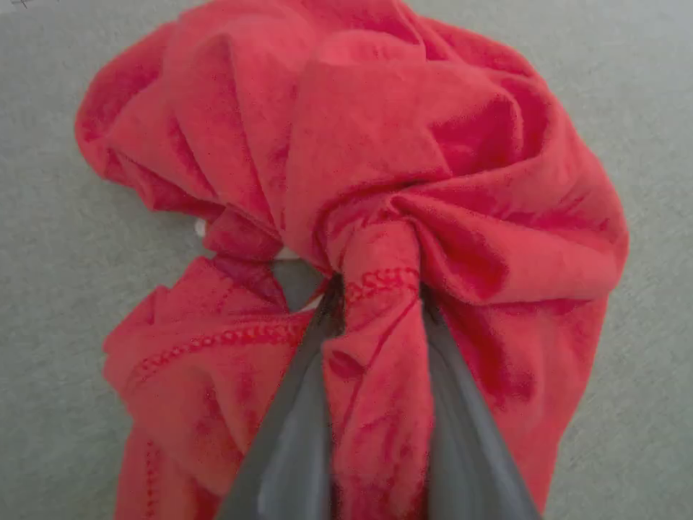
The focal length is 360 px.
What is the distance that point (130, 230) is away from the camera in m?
0.154

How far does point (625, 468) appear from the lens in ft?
0.486

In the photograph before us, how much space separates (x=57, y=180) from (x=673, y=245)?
12.98 inches

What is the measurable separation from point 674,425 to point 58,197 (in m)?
0.304

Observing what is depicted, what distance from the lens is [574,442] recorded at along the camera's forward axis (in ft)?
0.486

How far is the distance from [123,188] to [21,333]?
0.070 metres

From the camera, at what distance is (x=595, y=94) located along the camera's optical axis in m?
0.241

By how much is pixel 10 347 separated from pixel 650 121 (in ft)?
1.274

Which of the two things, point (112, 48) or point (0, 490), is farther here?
point (112, 48)

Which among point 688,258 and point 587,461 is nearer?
point 587,461

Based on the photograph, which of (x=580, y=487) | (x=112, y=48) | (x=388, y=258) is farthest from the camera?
(x=112, y=48)

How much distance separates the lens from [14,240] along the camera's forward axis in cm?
14.6

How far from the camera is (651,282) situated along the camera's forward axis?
184 mm

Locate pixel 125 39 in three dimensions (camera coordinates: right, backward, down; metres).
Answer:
(-0.131, -0.206, -0.131)

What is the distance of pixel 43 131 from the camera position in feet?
0.556

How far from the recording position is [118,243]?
0.496ft

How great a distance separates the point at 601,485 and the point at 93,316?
0.723ft

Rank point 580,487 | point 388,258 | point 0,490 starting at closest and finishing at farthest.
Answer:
point 388,258
point 0,490
point 580,487

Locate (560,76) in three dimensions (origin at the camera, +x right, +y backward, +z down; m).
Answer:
(0.157, -0.243, -0.136)

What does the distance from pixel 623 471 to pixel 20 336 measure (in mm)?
252

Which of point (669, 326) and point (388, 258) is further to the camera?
point (669, 326)

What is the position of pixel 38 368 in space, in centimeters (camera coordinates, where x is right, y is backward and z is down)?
(-11.1, -13.0, 3.9)

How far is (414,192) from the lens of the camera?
0.098 meters
